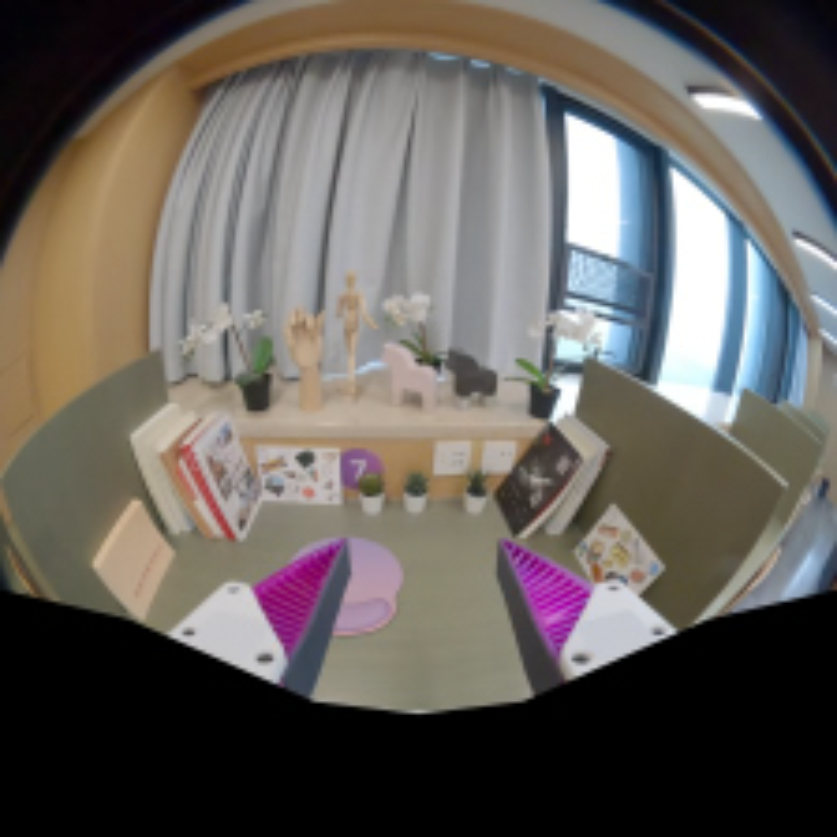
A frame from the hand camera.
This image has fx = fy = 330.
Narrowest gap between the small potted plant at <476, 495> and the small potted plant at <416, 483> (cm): 9.1
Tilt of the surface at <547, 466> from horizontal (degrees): 63
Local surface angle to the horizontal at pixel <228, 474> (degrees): 77
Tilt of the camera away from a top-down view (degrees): 66
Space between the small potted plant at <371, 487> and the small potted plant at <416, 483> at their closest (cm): 5.0
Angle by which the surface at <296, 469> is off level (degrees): 81
